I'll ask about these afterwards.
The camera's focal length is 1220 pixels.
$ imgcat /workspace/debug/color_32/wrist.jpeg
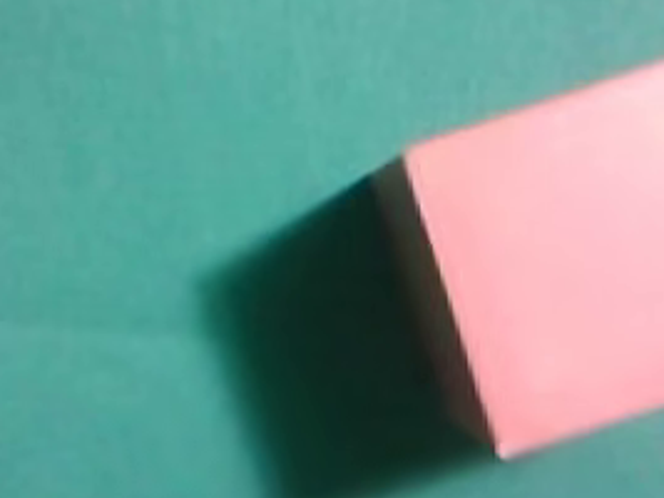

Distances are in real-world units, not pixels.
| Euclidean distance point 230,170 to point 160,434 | 1.3 inches |
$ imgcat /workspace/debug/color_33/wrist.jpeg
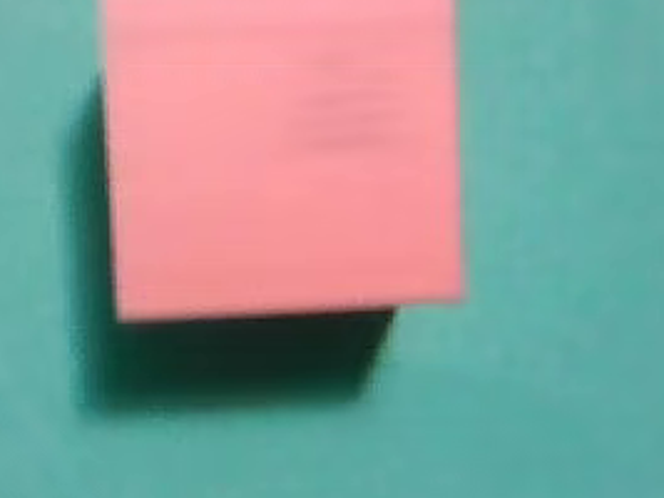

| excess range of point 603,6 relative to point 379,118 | 1.4 inches |
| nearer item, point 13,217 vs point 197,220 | Point 197,220 |
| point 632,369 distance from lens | 5.4 inches |
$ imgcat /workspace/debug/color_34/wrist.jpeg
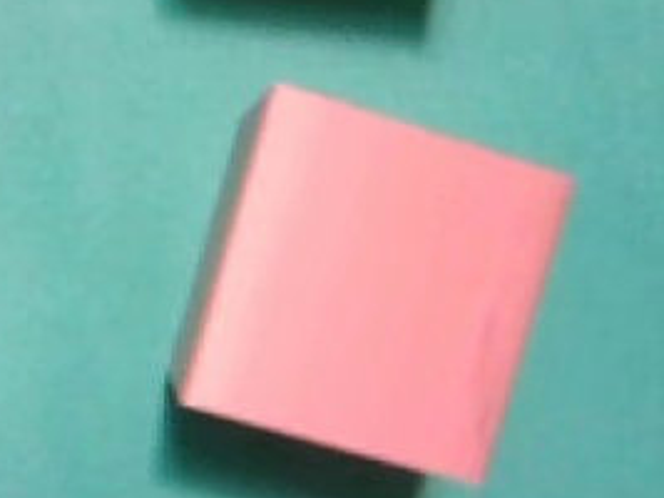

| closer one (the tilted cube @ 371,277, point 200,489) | The tilted cube @ 371,277 |
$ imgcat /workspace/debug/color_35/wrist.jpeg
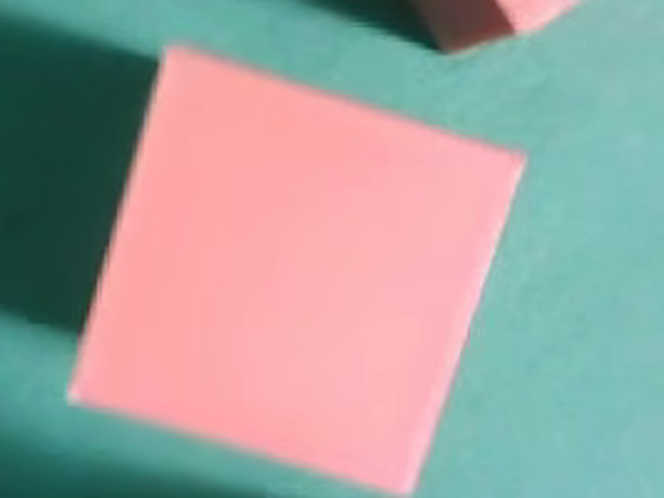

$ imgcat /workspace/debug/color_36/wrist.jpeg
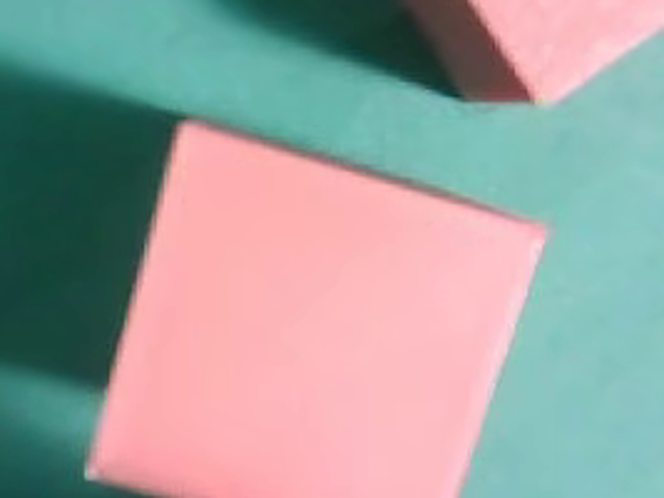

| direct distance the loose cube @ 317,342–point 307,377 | 0.1 inches |
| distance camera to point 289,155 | 3.8 inches |
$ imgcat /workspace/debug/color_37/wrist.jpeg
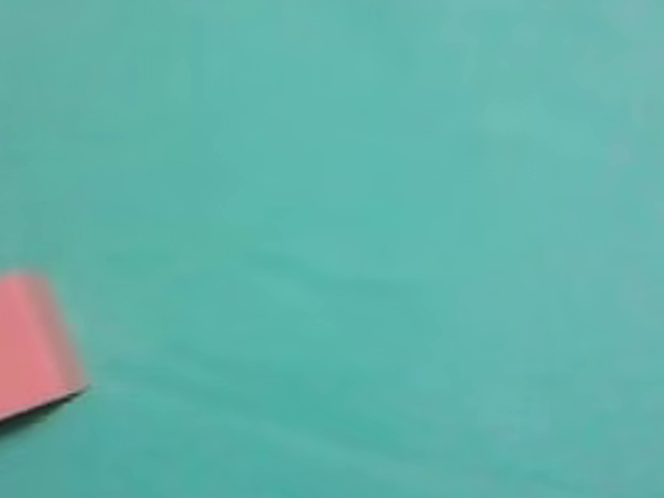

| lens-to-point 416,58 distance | 11.8 inches |
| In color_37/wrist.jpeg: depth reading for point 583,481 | 11.7 inches |
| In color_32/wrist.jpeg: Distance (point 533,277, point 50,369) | 2.3 inches |
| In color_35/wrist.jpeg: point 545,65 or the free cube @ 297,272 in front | The free cube @ 297,272 |
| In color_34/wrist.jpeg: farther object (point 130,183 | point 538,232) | Point 130,183 |
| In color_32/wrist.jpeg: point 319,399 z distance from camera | 5.6 inches |
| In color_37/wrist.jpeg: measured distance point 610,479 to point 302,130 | 4.4 inches |
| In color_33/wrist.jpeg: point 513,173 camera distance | 5.4 inches |
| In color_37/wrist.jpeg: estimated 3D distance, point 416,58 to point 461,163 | 1.1 inches |
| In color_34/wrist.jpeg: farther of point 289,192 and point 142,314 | Point 142,314 |
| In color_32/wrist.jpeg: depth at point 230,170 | 5.6 inches |
